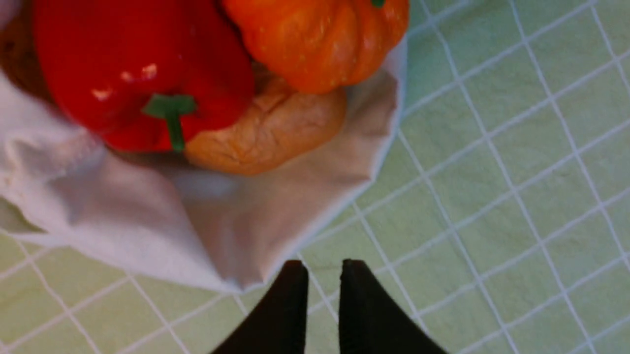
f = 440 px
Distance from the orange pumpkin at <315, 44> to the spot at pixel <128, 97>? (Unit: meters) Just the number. 0.075
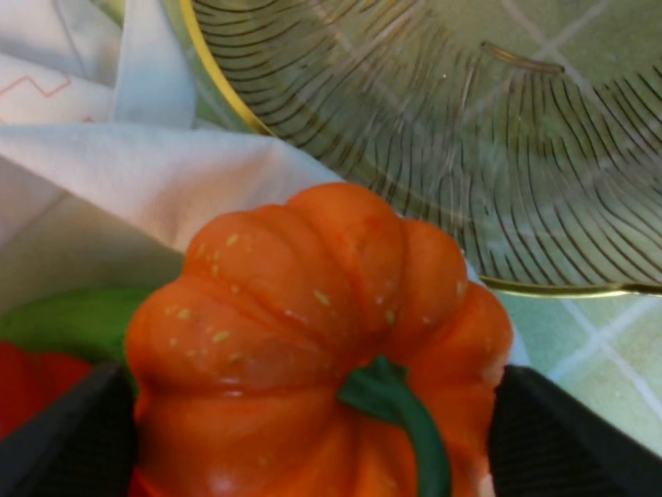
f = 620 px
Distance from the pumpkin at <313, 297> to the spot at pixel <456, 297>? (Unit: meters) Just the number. 0.033
